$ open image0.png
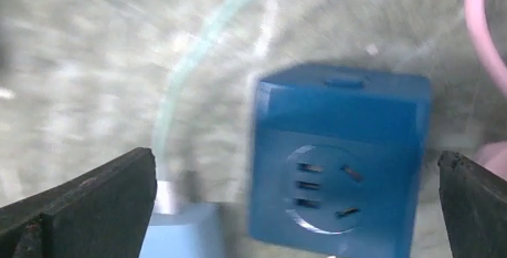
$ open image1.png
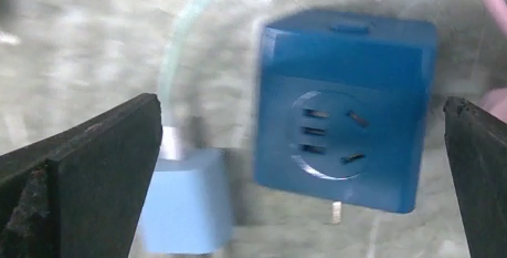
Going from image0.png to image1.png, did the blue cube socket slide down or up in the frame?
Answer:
Up
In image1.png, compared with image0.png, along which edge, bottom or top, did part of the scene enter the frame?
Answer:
Bottom
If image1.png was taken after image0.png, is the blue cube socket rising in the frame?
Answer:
Yes
